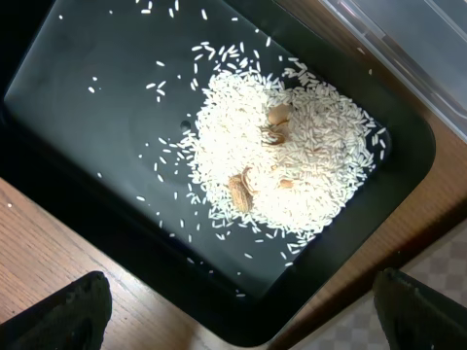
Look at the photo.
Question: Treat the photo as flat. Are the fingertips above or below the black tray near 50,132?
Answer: below

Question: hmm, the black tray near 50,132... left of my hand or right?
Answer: left

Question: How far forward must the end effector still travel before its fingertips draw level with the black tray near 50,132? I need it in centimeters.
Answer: about 15.8 centimeters

